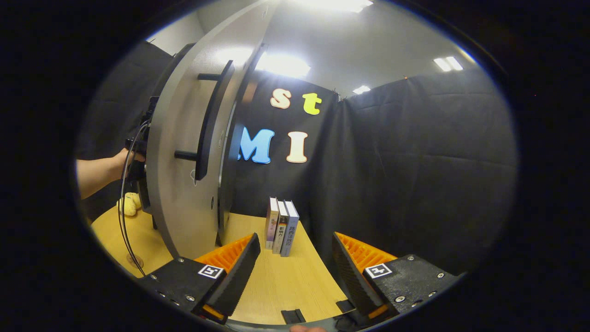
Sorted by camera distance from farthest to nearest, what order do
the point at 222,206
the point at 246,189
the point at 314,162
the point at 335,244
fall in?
the point at 314,162
the point at 246,189
the point at 222,206
the point at 335,244

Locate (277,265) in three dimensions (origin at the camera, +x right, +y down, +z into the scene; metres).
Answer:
(-0.071, 0.414, 0.443)

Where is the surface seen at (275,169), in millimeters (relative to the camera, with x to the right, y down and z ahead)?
(-143, 4, 1042)

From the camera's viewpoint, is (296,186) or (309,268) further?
(296,186)

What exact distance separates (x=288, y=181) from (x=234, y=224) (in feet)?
1.772

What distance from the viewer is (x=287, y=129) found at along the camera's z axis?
3.640 ft

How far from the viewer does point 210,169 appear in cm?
29.1

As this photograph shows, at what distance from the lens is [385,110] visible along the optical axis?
2.527 ft

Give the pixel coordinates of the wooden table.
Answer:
(286, 281)

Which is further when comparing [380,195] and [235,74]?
[380,195]

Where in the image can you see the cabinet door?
[184, 184]

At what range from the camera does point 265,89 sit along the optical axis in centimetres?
108.9

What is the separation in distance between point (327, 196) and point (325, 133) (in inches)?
24.11

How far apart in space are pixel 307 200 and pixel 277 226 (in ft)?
2.110

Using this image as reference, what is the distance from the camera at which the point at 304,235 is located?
679 millimetres

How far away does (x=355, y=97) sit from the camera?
1.081 meters

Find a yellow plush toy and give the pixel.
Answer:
[129, 204]

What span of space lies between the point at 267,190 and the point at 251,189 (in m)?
0.107

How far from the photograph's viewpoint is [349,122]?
1.113 metres

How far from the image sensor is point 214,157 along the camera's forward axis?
0.305m

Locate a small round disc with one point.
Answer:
(134, 261)
